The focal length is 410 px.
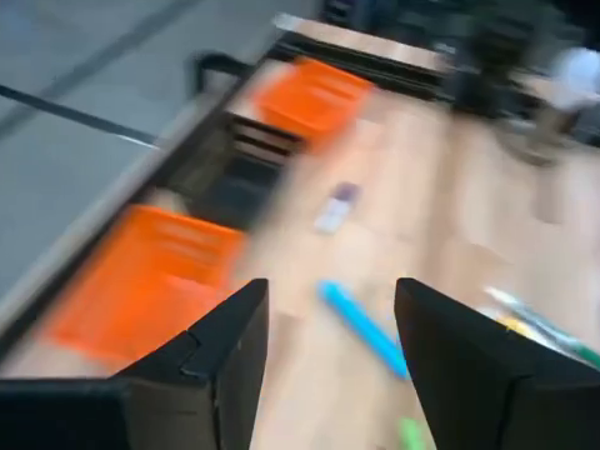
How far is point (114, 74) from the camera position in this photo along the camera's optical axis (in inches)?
88.12

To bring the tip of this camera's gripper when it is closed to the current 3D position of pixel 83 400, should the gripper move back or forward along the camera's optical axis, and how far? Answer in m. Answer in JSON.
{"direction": "back", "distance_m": 0.074}

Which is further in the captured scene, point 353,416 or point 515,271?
point 515,271

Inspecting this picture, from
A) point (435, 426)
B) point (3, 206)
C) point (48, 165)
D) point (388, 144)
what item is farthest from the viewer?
point (48, 165)

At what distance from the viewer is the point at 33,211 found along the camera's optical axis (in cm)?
154.7

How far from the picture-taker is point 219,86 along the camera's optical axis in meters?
0.637

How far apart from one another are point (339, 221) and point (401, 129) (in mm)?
229

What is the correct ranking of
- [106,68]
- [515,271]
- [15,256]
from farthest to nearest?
[106,68], [15,256], [515,271]

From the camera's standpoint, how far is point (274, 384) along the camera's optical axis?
1.179ft

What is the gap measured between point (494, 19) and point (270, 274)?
48.8 cm

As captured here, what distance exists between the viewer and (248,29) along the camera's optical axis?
2722 mm

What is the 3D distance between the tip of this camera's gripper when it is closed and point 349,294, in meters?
0.327

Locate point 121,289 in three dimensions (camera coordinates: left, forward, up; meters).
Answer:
(0.174, 0.394, -0.063)

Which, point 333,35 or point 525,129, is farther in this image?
point 333,35

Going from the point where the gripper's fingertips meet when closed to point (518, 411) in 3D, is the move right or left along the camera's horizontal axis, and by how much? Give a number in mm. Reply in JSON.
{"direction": "right", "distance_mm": 22}

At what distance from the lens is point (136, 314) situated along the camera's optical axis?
39.0 cm

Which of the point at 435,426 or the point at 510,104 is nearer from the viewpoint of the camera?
the point at 435,426

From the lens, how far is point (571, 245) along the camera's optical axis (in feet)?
1.652

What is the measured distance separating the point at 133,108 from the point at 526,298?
205.2cm

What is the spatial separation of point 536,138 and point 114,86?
7.025 ft

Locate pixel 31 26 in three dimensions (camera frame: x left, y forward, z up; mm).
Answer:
(1668, 2498, 1232)

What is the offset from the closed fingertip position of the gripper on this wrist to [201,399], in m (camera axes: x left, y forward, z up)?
(0.023, -0.056, -0.003)

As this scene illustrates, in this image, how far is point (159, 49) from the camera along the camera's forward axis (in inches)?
96.83

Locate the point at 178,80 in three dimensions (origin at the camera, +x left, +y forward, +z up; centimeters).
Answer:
(67.7, 224.8, 80.2)

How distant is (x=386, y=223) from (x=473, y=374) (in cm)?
43.8

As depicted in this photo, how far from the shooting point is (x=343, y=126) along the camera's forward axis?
0.611 meters

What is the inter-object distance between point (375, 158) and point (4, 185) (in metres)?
1.675
